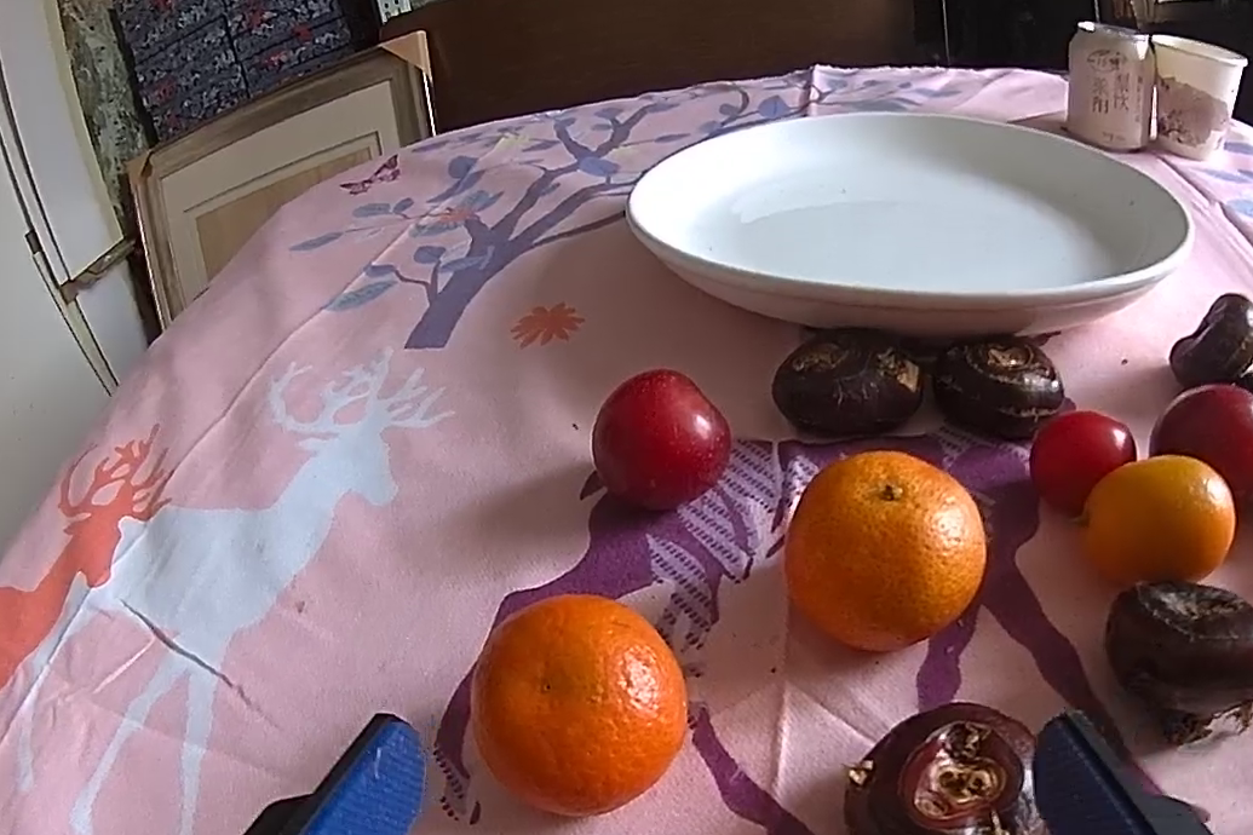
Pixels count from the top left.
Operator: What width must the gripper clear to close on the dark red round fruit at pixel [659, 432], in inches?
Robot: I'd estimate 1.5 inches.
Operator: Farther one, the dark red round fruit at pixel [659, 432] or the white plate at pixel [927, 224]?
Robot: The white plate is deeper.
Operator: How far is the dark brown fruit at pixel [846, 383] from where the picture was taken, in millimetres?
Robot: The dark brown fruit at pixel [846, 383] sits about 221 millimetres away.
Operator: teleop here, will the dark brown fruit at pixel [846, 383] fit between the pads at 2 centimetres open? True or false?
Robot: false
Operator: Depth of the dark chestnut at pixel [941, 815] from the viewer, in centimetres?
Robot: About 12.2 centimetres from the camera.
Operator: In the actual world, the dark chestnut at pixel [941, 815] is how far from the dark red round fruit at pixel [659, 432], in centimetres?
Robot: About 12.1 centimetres, straight-line.
